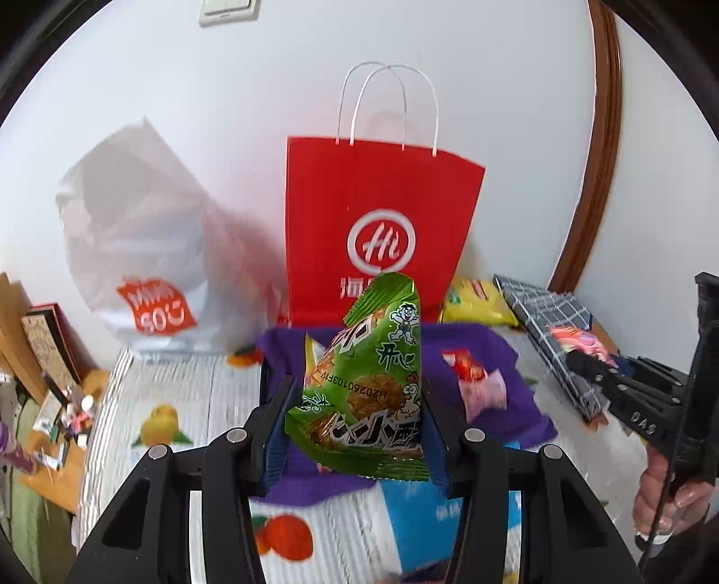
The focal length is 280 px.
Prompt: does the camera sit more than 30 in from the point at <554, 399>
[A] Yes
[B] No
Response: B

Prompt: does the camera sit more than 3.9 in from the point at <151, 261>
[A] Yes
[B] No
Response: A

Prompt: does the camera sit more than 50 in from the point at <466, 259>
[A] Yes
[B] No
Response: B

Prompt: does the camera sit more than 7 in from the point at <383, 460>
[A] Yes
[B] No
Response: B

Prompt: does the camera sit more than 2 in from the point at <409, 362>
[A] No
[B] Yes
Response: B

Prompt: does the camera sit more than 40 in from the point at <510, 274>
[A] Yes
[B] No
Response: B

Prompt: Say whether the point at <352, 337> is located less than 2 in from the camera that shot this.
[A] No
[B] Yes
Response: A

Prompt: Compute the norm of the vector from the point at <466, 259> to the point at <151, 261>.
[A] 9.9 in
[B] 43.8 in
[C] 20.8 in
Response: C

